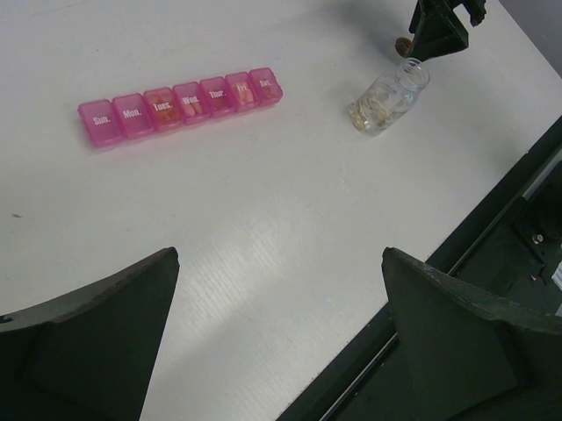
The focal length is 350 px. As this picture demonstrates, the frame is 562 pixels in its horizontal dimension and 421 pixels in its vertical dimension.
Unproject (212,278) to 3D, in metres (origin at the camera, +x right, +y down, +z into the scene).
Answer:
(-0.063, 0.055, 0.321)

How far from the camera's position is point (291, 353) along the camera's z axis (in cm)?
32.5

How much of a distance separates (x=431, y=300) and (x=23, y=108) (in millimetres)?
367

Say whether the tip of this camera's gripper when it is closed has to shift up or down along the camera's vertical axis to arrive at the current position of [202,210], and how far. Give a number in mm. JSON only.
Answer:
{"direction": "up", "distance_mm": 25}

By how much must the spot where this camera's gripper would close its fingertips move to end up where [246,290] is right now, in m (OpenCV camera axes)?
(-0.030, 0.051, 0.179)

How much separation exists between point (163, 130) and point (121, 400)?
28.2cm

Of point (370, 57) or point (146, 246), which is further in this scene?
point (370, 57)

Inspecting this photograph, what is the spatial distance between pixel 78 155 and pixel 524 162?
0.592 meters

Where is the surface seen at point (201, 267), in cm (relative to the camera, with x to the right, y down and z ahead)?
(-7.2, 4.5, 32.1)

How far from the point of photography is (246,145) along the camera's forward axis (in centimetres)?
37.2

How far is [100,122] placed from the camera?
1.012ft

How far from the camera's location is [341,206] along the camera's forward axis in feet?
1.275

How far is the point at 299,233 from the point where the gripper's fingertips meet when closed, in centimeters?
21.5

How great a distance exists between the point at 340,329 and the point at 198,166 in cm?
21.6

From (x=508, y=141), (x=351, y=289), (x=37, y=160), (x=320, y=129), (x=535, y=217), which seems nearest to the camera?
(x=37, y=160)

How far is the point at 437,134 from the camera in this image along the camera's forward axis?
18.60 inches

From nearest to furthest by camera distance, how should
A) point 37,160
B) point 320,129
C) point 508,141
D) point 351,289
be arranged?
point 37,160 < point 351,289 < point 320,129 < point 508,141

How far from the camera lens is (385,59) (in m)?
0.481

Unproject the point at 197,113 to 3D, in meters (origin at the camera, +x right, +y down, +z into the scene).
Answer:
(-0.081, -0.103, 0.339)

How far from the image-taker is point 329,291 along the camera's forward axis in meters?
0.355

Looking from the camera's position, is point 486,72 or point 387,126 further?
point 486,72

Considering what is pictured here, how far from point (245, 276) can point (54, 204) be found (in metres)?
0.177

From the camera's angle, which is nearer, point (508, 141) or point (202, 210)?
point (202, 210)

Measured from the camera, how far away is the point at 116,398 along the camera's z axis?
3.84 inches

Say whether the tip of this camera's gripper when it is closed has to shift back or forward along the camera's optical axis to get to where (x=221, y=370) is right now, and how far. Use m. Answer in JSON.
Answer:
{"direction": "forward", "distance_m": 0.152}

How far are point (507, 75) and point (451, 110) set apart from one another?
0.544ft

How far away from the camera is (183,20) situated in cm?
39.1
